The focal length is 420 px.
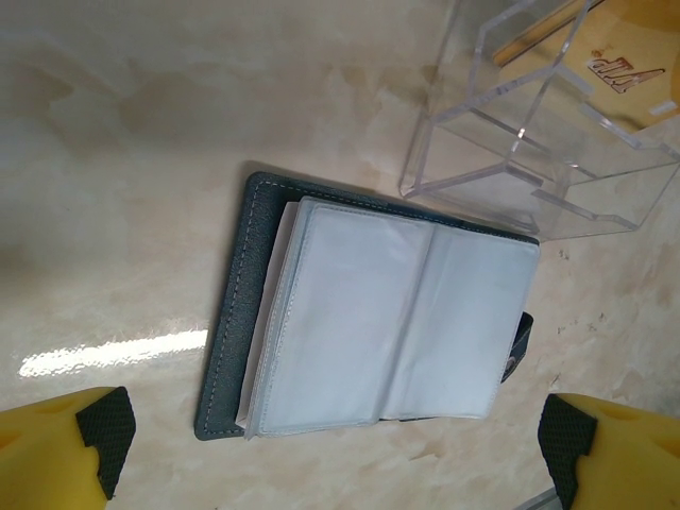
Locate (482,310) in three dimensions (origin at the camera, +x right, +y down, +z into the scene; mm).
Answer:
(72, 25, 199)

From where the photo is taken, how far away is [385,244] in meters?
0.164

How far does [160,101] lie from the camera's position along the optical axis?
12.4 centimetres

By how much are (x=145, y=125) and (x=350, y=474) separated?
0.183 meters

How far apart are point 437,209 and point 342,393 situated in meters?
0.090

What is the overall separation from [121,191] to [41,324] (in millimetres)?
47

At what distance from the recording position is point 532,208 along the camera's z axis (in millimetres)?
219

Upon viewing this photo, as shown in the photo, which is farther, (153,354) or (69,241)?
(153,354)

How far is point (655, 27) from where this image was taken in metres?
0.135

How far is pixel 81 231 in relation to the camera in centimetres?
12.3

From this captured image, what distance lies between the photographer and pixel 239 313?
0.152 meters

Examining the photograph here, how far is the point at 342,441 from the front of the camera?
0.200 m

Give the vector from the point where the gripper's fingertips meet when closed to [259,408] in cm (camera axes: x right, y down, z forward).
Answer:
(-2.8, 2.2, 6.3)

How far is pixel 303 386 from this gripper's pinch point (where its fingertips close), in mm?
72

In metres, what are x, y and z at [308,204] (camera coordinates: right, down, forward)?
(-0.009, -0.019, 0.147)

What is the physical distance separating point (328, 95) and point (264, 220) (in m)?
0.050

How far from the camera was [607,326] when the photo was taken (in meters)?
0.297

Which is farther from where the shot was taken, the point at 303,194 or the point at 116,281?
the point at 303,194

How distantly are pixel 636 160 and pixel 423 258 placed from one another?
0.179m

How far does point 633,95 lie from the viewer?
0.547ft

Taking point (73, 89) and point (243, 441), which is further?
point (243, 441)

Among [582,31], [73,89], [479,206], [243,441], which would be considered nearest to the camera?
[73,89]

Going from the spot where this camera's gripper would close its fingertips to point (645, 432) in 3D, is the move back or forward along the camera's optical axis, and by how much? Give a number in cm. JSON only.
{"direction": "back", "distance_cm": 2.3}

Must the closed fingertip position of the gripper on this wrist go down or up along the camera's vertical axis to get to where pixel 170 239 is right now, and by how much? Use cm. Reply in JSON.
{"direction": "up", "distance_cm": 4.0}

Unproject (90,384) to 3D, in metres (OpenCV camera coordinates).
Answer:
(-0.080, 0.041, 0.137)

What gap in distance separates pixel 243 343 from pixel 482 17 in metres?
0.162

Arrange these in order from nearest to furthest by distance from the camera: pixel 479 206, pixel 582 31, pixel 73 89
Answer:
pixel 73 89 → pixel 582 31 → pixel 479 206
